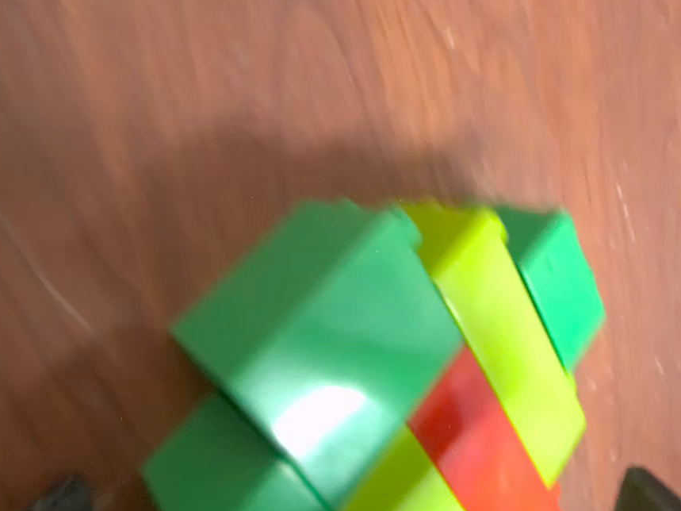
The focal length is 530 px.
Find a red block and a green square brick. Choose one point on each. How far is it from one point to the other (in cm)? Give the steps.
Red block: pixel (461, 425), depth: about 10.2 cm
Green square brick: pixel (324, 333), depth: about 8.7 cm
Offset across the image: about 3.2 cm
Depth offset = 10.2 - 8.7 = 1.5 cm
Straight-line distance = sqrt(offset across the image^2 + depth offset^2) = sqrt(3.2^2 + 1.5^2) = 3.5 cm
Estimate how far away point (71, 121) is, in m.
0.09
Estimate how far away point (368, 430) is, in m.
0.09
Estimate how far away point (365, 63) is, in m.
0.13
